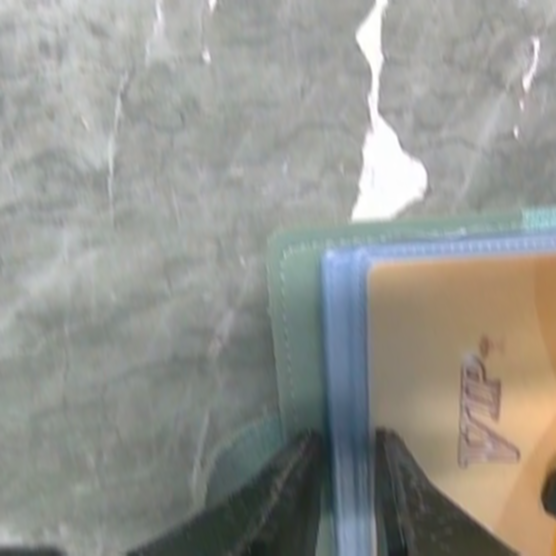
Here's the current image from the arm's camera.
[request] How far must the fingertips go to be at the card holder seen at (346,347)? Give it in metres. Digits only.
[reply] 0.025
